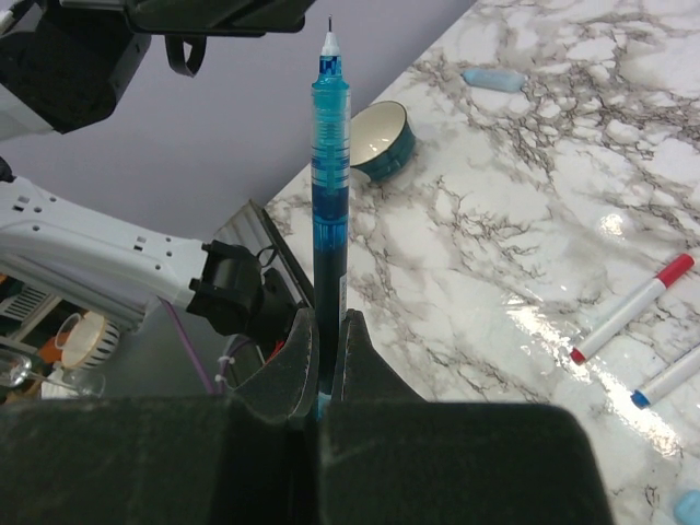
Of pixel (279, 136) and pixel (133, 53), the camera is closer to pixel (133, 53).
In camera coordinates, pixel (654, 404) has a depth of 31.4 cm.
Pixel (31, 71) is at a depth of 22.4 cm.
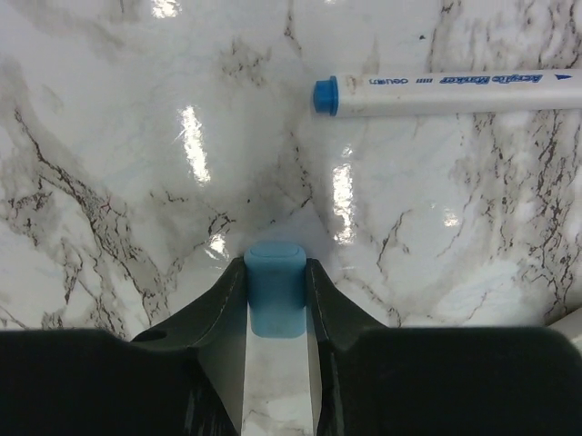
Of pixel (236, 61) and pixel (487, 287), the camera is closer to pixel (236, 61).
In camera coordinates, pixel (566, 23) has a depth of 11.3 cm.
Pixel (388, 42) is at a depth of 11.5 cm.
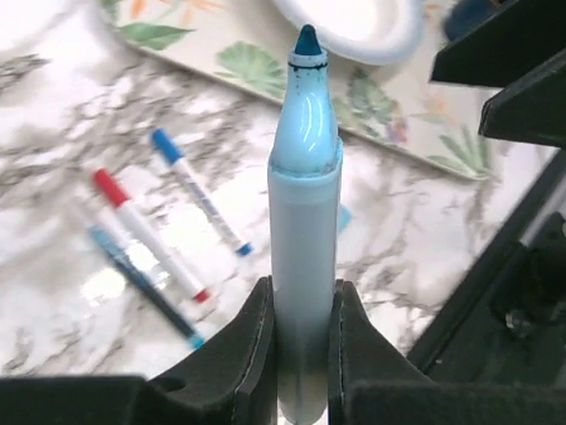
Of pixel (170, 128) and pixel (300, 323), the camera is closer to pixel (300, 323).
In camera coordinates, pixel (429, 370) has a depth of 44.7 cm.
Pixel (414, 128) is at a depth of 54.4 cm.
